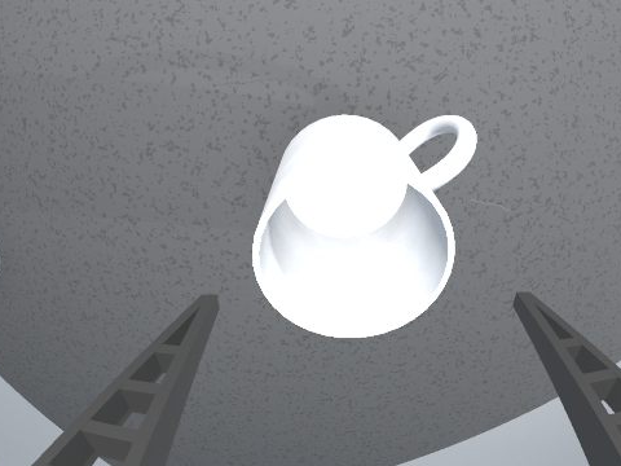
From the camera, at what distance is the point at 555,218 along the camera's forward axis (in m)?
0.27

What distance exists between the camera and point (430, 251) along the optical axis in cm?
19.5

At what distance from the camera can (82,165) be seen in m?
0.26

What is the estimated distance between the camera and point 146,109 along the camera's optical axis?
0.796 ft

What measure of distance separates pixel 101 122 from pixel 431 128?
0.23 metres

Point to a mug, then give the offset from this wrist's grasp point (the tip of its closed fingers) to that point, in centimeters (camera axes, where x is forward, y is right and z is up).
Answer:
(357, 225), offset (15.5, 1.5, 2.7)

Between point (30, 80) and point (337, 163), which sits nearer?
point (337, 163)

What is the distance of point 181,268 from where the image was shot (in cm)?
30.2

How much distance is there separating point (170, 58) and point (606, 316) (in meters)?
0.46

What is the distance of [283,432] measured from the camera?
0.41m

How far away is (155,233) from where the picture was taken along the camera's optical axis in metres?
0.29

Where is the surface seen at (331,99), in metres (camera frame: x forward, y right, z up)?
(0.237, 0.013, 0.085)

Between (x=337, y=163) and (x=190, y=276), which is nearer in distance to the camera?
(x=337, y=163)

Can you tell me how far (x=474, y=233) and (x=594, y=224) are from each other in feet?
0.38

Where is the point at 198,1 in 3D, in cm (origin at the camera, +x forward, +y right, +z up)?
(20.9, -7.2, 14.5)

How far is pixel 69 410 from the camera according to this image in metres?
0.42

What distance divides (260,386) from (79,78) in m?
0.32
